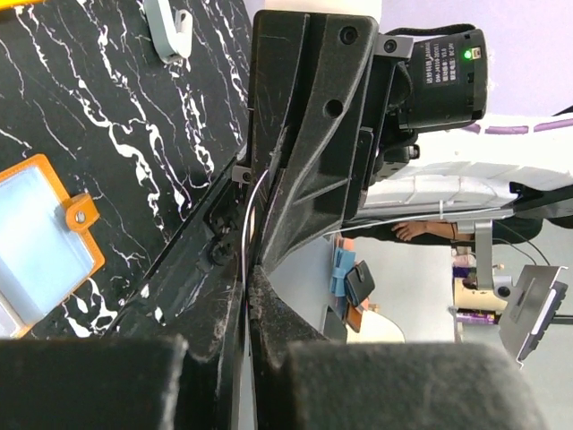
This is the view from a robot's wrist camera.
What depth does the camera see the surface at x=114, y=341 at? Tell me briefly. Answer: It's about 32 mm away.
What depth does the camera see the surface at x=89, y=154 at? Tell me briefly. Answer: It's about 323 mm away.
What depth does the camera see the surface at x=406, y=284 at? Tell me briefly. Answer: It's about 2859 mm away.
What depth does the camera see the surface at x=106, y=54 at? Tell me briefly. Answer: It's about 348 mm away.
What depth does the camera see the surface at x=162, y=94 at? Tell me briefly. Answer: It's about 418 mm away.
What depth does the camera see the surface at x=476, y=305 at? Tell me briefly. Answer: It's about 2831 mm away.
